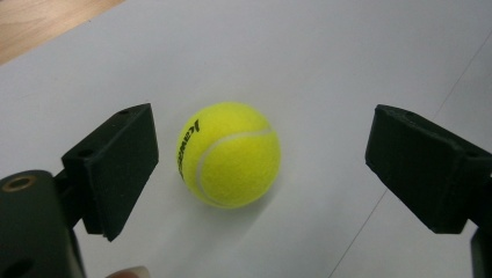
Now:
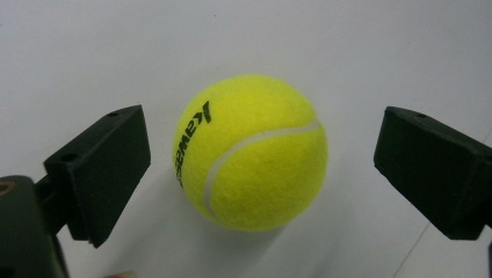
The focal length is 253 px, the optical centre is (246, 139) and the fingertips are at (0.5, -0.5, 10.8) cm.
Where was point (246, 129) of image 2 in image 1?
[220, 133]
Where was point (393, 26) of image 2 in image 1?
[341, 62]
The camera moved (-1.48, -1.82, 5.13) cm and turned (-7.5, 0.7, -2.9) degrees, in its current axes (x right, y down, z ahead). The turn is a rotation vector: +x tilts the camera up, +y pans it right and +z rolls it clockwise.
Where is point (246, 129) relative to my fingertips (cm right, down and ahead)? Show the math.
In image 1: (220, 133)
Lens distortion: small
Corrected for the turn = (220, 133) rotated by (7.5, -0.7, 2.9) degrees = (218, 98)
Shift in y = 98 − 129 = -31 px
Pixels from centre = 98 − 139 = -41 px
Depth = (focal length × move down − pixels from centre × move ahead) ÷ shift = (253 × (-1.82) − (-41) × 5.13) ÷ (-31) = (-460.46 − (-210.33)) ÷ (-31) = -250.13 ÷ (-31) = 8.1 cm
Right of the camera = (x − centre x) × depth ÷ focal length = (246 − 246) × 8.1 ÷ 253 = 0.0 cm
Down from the camera = (y − centre y) × depth ÷ focal length = (129 − 139) × 8.1 ÷ 253 = -0.3 cm
From the fingertips = (right, down, depth) − fingertips = (0.0, -0.3, 8.1) − (0.5, -0.5, 10.8) = (-0.5, 0.2, -2.7) cm
Between the fingers? maybe
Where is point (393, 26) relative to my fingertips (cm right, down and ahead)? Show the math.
In image 1: (341, 62)
Lens distortion: small
Corrected for the turn = (341, 62) rotated by (7.5, -0.7, 2.9) degrees = (347, 30)
Shift in x = 347 − 393 = -46 px
Pixels from centre = 347 − 246 = 101 px
Depth = (focal length × move right − pixels from centre × move ahead) ÷ shift = (253 × (-1.48) − 101 × 5.13) ÷ (-46) = (-374.44 − 518.13) ÷ (-46) = -892.57 ÷ (-46) = 19.4 cm
Right of the camera ≈ 11.5 cm
Down from the camera ≈ -8.8 cm
From the fingertips = (right, down, depth) − fingertips = (11.5, -8.8, 19.4) − (0.5, -0.5, 10.8) = (11.0, -8.3, 8.6) cm
Between the fingers? no
